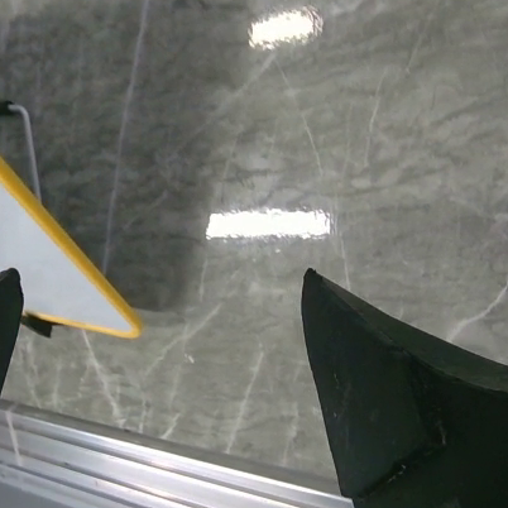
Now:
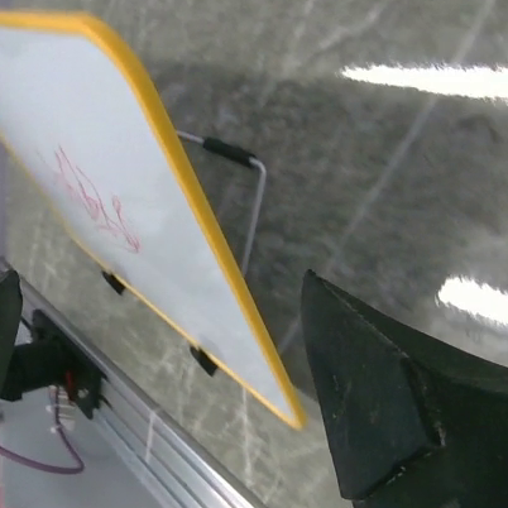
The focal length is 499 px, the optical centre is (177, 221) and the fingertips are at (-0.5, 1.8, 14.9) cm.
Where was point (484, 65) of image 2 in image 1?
out of view
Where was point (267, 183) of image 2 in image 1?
[34, 125]
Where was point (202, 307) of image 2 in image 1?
[15, 260]
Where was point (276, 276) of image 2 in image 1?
[73, 211]
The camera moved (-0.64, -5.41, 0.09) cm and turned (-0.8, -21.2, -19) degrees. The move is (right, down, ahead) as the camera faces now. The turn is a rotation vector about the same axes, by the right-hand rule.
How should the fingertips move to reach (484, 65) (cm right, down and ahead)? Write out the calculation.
Match in image 1: out of view, so can't triangulate
Estimated depth ~ 24.2 cm
Right of the camera ~ 15.1 cm
Down from the camera ~ -7.7 cm
From the fingertips = (right, down, depth) - fingertips = (15.1, -7.7, 24.2) - (-0.5, 1.8, 14.9) = (15.6, -9.5, 9.3) cm
Between the fingers? no
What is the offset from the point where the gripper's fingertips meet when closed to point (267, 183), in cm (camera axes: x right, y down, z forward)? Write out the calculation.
Match in image 1: (34, 125)
Lens distortion: small
With the camera's turn undone = (34, 125) rotated by (0.8, 21.2, 19) degrees = (258, 110)
Disparity in y = 110 - 183 = -73 px
Pixels from centre = 110 - 221 = -111 px
Depth = (focal length * move down - pixels from centre * move ahead) / disparity = (499 * (-5.41) - (-111) * 0.09) / (-73) = (-2699.59 - (-9.99)) / (-73) = -2689.6 / (-73) = 36.8 cm
Right of the camera = (x - centre x) * depth / focal length = (267 - 177) * 36.8 / 499 = 6.6 cm
Down from the camera = (y - centre y) * depth / focal length = (183 - 221) * 36.8 / 499 = -2.8 cm
From the fingertips = (right, down, depth) - fingertips = (6.6, -2.8, 36.8) - (-0.5, 1.8, 14.9) = (7.1, -4.6, 21.9) cm
Between the fingers? no
